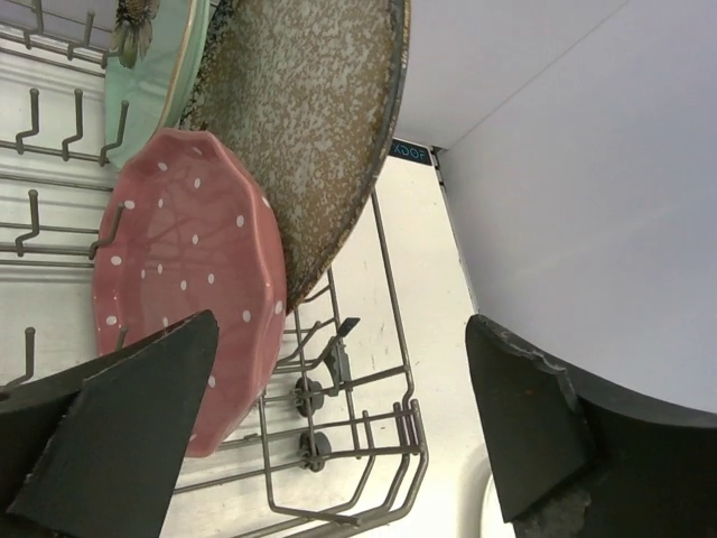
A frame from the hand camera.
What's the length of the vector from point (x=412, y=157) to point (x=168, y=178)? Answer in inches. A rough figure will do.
18 inches

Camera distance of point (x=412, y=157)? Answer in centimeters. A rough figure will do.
66 centimeters

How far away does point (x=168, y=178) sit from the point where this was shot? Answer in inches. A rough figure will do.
11 inches

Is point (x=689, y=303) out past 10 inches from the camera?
yep

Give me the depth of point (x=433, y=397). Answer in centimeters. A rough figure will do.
51 centimeters

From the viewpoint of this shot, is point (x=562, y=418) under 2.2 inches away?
nope

